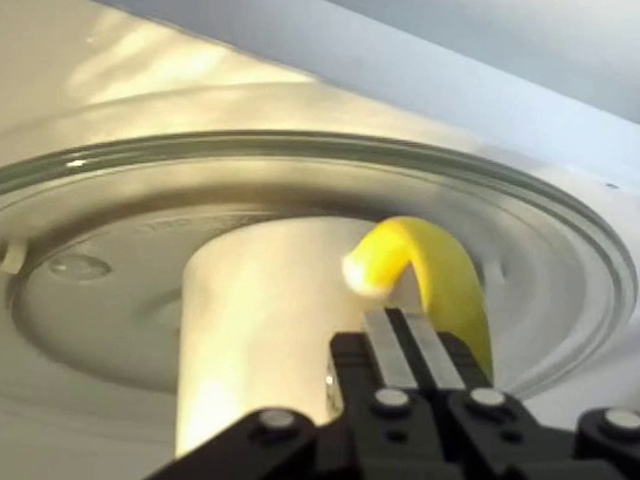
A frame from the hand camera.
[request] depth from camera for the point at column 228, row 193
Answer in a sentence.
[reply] From the viewpoint of this photo, the point at column 228, row 193 is 9.2 inches away.
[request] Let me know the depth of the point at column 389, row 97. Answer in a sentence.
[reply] The point at column 389, row 97 lies at roughly 8.2 inches from the camera.
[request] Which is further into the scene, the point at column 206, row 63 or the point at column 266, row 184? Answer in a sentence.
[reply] Between the point at column 266, row 184 and the point at column 206, row 63, the one that lies farther from the camera is the point at column 266, row 184.
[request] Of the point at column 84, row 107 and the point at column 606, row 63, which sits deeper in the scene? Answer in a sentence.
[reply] Measured from the camera, the farther of the point at column 84, row 107 and the point at column 606, row 63 is the point at column 606, row 63.
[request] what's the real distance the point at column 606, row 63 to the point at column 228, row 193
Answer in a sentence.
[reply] The segment joining the point at column 606, row 63 and the point at column 228, row 193 has a length of 4.8 inches.
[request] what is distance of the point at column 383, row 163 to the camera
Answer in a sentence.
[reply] Relative to the camera, the point at column 383, row 163 sits at a depth of 8.6 inches.
